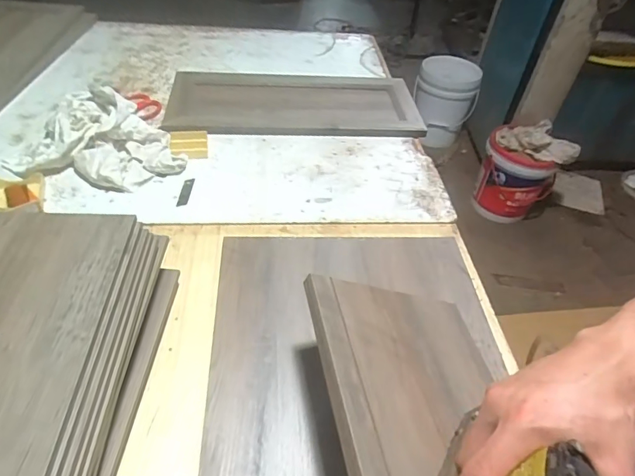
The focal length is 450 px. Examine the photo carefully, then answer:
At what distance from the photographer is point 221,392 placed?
521 mm

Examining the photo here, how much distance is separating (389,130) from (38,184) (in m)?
0.673

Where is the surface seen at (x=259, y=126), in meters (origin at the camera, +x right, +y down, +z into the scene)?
(-0.121, -0.232, 0.934)

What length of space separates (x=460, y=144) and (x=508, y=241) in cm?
91.5

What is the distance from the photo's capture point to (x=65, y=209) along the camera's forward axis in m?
0.719

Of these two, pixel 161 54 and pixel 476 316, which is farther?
pixel 161 54

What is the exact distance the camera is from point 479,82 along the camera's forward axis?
2475mm

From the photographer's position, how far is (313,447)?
0.480 meters

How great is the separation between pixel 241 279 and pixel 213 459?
247mm

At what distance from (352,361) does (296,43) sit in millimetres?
1068

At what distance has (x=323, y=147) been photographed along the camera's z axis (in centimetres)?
90.6

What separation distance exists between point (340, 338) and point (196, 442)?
195mm

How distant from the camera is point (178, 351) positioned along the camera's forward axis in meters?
0.558

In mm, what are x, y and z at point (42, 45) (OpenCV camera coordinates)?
(-724, -506, 1179)

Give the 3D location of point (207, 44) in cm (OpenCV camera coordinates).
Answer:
(-30.5, -53.8, 124.6)

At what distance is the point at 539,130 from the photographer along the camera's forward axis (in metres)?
1.943

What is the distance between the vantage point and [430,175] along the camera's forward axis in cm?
86.9

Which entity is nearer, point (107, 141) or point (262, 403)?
point (262, 403)

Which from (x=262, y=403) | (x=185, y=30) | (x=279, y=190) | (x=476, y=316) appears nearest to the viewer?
(x=262, y=403)

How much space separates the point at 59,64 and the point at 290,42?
592 mm

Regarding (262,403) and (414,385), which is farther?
(262,403)

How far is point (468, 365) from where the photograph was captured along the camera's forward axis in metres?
0.527

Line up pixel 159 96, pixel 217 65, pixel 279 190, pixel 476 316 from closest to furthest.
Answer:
pixel 476 316
pixel 279 190
pixel 159 96
pixel 217 65
